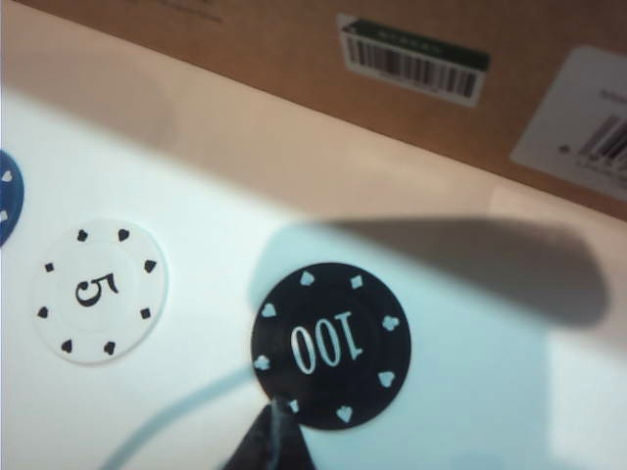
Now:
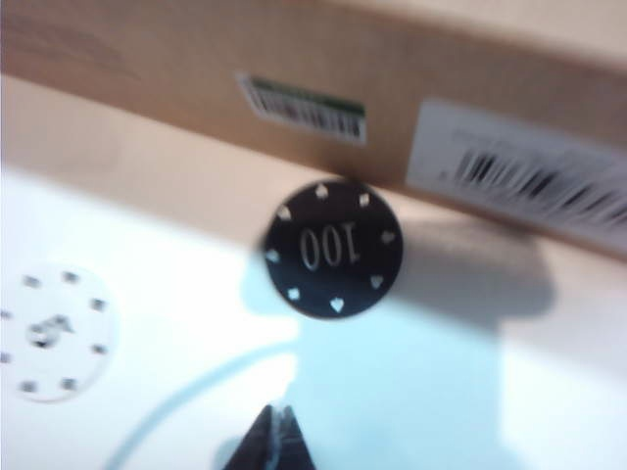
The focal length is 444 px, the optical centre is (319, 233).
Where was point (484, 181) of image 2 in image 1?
[616, 160]
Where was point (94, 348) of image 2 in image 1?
[141, 311]
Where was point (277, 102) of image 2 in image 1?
[379, 50]
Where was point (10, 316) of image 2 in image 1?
[54, 269]
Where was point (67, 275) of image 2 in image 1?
[123, 233]
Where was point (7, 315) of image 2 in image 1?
[51, 267]
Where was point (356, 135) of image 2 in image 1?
[466, 95]
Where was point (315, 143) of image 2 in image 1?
[409, 107]
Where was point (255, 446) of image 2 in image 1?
on the gripper
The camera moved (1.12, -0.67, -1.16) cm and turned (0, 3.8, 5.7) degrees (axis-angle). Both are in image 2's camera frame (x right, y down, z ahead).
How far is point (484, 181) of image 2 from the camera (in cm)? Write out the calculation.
Same point in image 1: (616, 160)
Lens distortion: small
With the camera's turn undone = (616, 160) rotated by (0, -3.8, -5.7) degrees = (567, 136)
Shift in x = 567 - 484 = 83 px
Pixels from centre = 567 - 319 = 248 px
Depth = (focal length · move right - pixels from centre · move ahead) / shift = (444 · 1.12 - 248 · (-1.16)) / 83 = (497.28 - (-287.68)) / 83 = 784.96 / 83 = 9.5 cm
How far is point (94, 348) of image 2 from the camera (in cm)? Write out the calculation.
Same point in image 1: (141, 311)
Lens distortion: small
With the camera's turn undone = (141, 311) rotated by (0, -3.8, -5.7) degrees = (115, 333)
Shift in x = 115 - 94 = 21 px
Pixels from centre = 115 - 319 = -204 px
Depth = (focal length · move right - pixels from centre · move ahead) / shift = (444 · 1.12 - (-204) · (-1.16)) / 21 = (497.28 - 236.64) / 21 = 260.64 / 21 = 12.4 cm
